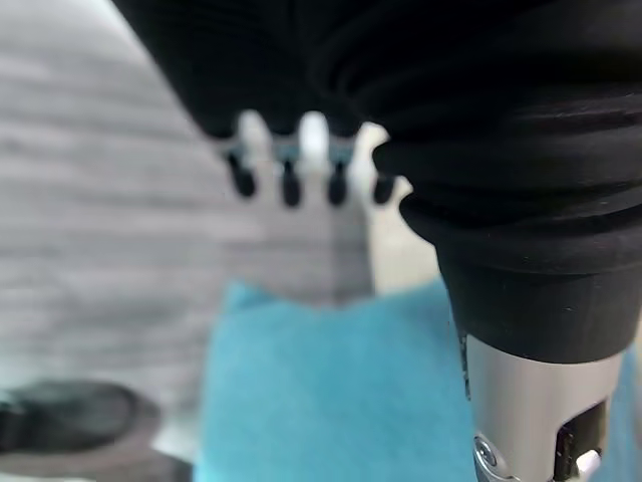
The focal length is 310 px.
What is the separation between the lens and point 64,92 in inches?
7.84

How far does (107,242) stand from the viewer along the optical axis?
20.0cm

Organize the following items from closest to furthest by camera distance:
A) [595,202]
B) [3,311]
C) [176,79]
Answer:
[595,202]
[176,79]
[3,311]

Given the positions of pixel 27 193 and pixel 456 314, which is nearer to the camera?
pixel 456 314

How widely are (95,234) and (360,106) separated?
20.2 centimetres

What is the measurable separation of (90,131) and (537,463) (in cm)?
27.9

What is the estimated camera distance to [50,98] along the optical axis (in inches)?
7.68

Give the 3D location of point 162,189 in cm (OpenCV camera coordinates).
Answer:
(-11.7, -4.9, 22.1)

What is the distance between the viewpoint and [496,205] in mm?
62

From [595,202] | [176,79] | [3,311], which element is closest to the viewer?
[595,202]

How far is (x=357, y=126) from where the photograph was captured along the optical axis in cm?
10.4

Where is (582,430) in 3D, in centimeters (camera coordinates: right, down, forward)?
(6.5, 4.4, 8.0)

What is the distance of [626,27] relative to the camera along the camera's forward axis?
0.134ft

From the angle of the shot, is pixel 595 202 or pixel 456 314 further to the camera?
pixel 456 314

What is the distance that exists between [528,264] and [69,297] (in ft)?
0.754

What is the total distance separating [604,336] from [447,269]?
0.117 ft

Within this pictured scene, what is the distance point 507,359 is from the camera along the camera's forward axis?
8.0cm

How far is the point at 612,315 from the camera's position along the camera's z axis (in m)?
0.067

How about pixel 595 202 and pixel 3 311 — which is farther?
pixel 3 311

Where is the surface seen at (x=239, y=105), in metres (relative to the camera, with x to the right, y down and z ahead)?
(-0.026, -0.046, 0.094)

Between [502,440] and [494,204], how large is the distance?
0.070 m

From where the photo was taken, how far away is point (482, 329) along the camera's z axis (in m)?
0.081

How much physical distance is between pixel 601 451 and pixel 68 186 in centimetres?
27.7
